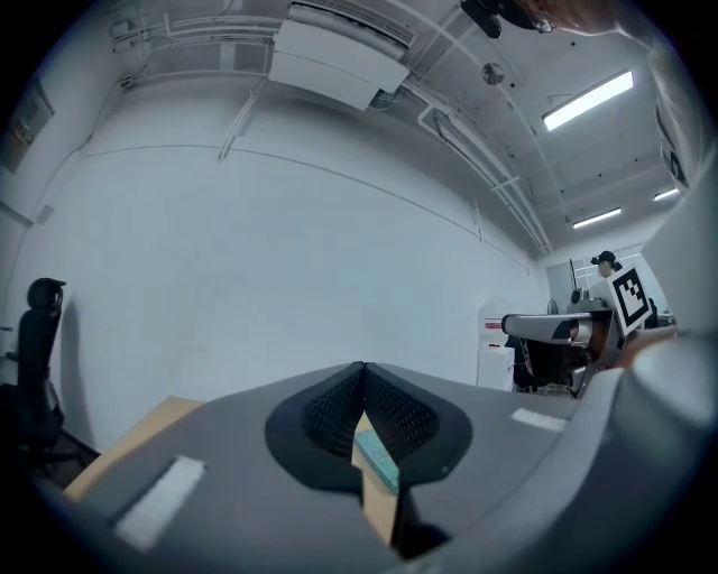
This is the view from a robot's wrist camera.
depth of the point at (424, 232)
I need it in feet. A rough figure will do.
4 ft
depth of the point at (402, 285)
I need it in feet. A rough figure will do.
3 ft
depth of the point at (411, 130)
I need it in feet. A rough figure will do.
5 ft
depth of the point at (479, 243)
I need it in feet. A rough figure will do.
6 ft
